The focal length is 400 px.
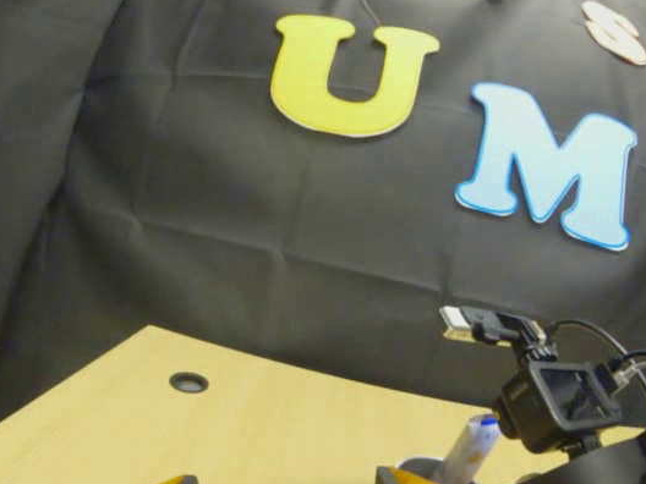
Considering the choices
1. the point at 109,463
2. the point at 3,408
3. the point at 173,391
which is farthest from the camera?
the point at 3,408

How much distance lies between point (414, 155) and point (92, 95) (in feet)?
2.63

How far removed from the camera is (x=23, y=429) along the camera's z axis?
1.033 ft

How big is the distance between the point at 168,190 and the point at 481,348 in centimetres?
79.6

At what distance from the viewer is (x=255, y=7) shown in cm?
82.5

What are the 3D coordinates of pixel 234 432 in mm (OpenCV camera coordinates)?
(-116, 283, 451)

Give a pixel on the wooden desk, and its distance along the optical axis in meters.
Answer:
(262, 438), 0.451 meters

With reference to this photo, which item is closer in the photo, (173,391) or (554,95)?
(173,391)

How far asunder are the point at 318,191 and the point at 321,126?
0.16 metres

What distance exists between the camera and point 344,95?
81.9 centimetres

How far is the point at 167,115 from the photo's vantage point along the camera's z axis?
0.82m

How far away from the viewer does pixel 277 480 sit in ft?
1.20

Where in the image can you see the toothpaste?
(471,450)

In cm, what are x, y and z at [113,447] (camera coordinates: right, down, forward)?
(-24.3, 26.3, 34.6)

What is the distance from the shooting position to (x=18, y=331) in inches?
29.40

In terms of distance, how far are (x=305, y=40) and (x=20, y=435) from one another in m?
0.99

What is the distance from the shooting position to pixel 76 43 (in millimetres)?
736

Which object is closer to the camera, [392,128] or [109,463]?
[109,463]

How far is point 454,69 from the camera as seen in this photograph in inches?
31.61
